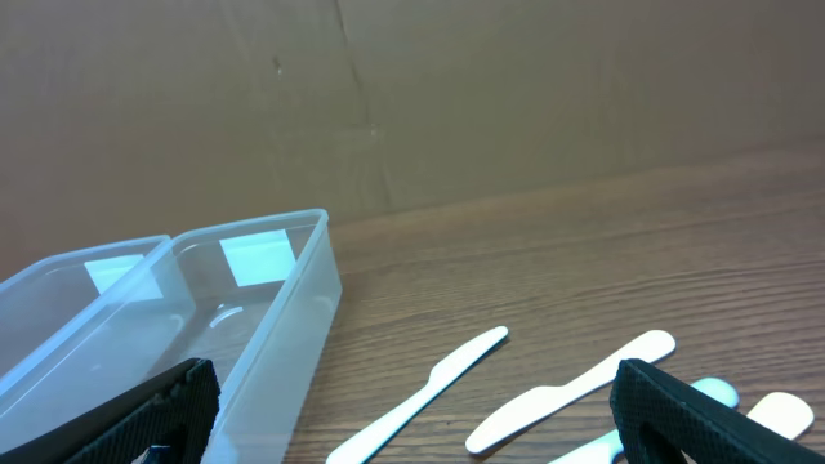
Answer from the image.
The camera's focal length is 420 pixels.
the white knife located at [539, 401] height off gripper centerline, wrist view: 16.1 centimeters down
sideways alignment to the white knife located at [539, 401]: 9.1 centimeters to the right
TCP approach offset of the white knife located at [539, 401]: 14.6 centimeters
